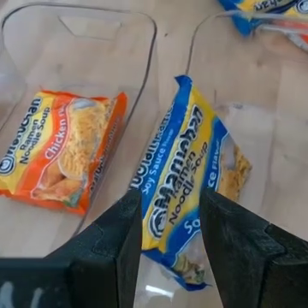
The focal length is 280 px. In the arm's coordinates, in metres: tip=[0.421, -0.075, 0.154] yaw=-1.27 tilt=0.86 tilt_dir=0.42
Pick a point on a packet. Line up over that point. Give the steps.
Packet: at (184, 185)
Going straight down, the gripper lands at: (181, 245)
Offset right in the image ≈ 0.004 m
Offset up in the image ≈ 0.040 m
Image right, in the arm's axes = (cos(yaw), sin(yaw)) = (cos(-1.27), sin(-1.27)) = (0.296, -0.955)
Image up, in the arm's axes = (-sin(yaw), cos(yaw)) = (0.955, 0.296)
Move = offset right * image right + offset up * image up = 0.004 * (0.296, -0.955) + 0.040 * (0.955, 0.296) = (0.039, 0.008) m
New position = tip + move = (0.421, -0.075) + (0.039, 0.008) = (0.460, -0.067) m
Distance to move = sqrt(0.039^2 + 0.008^2) = 0.040 m
Lined up before the move (within 0.02 m)? 0.040 >= 0.02, so no
